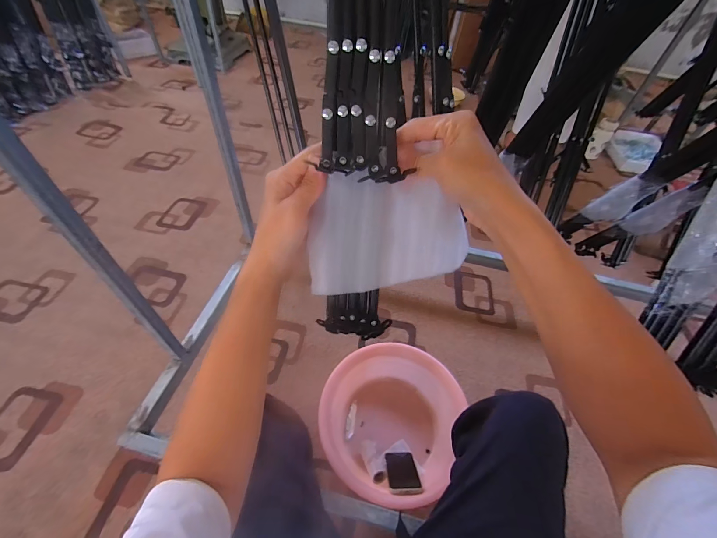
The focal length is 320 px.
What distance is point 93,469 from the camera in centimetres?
75.9

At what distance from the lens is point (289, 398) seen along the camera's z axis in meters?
0.933

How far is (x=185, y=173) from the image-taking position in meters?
1.502

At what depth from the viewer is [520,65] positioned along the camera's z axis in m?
0.396

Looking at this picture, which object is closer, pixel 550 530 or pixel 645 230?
pixel 550 530

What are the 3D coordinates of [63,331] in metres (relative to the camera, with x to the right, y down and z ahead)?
(-0.943, 0.199, 1.024)

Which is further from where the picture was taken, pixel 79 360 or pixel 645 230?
pixel 79 360

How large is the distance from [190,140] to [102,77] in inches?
41.33

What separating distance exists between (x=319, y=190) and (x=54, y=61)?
2405mm

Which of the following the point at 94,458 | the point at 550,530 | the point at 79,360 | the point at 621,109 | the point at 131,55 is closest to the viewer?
the point at 550,530

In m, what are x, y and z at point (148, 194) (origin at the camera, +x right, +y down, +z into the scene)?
(-0.927, -0.328, 1.414)

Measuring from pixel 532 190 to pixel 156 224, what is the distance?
1.327 metres

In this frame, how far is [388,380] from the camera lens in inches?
37.13

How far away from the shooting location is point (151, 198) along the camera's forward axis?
1404 millimetres

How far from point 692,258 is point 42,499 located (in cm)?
121.2

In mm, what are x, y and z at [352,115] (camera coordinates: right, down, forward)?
(-5, -120, 250)

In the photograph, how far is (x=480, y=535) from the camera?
1.350 ft

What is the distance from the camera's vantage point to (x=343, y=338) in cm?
106.7

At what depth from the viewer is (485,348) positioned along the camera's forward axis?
1.051 metres

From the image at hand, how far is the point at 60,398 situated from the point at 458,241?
113.6 centimetres

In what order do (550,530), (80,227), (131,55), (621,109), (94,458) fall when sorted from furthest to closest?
(131,55) > (621,109) > (94,458) > (80,227) > (550,530)

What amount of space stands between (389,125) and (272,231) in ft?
0.415

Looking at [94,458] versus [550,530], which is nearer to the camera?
[550,530]
